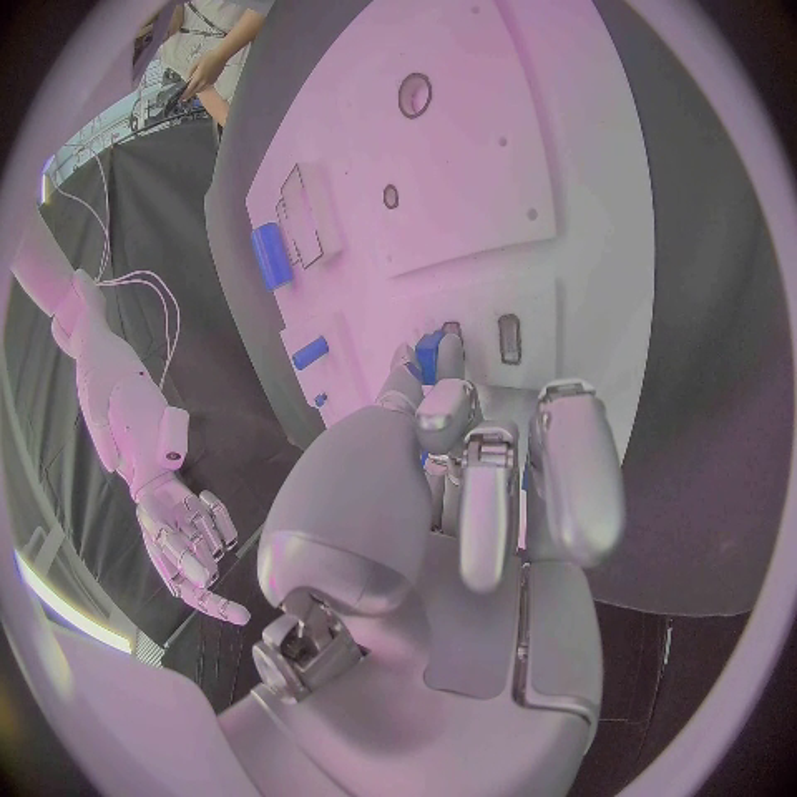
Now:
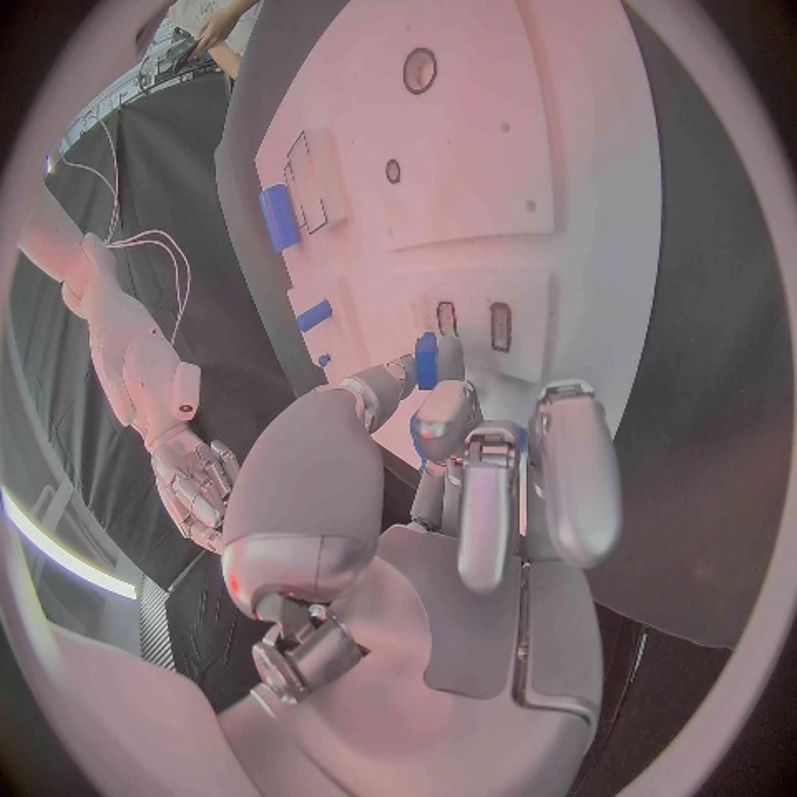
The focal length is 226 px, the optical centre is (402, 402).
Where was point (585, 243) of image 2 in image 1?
[585, 244]
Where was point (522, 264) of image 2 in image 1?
[526, 274]
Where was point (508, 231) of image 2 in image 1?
[512, 242]
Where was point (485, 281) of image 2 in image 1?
[491, 295]
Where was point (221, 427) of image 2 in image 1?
[211, 478]
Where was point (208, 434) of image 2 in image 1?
[197, 484]
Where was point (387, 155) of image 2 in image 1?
[384, 181]
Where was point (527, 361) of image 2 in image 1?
[538, 370]
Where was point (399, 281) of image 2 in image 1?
[399, 308]
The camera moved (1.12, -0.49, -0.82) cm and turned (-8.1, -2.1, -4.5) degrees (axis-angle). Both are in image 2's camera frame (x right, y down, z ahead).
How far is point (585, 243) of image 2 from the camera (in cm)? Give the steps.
Match in image 1: (585, 244)
Lens distortion: too large to triangulate
Depth by eye ≈ 7.2 cm
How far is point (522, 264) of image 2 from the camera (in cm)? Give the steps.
Match in image 1: (526, 274)
Lens distortion: too large to triangulate
Depth by eye ≈ 9.8 cm
